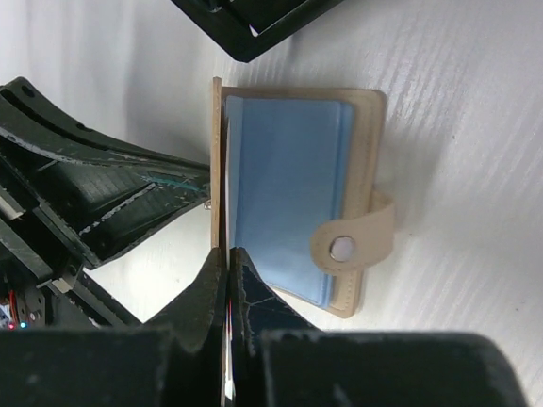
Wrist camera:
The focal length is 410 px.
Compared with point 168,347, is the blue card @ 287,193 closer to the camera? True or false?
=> False.
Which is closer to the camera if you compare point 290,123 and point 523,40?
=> Point 523,40.
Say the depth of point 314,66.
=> 19cm.
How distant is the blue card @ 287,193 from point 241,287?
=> 9cm.
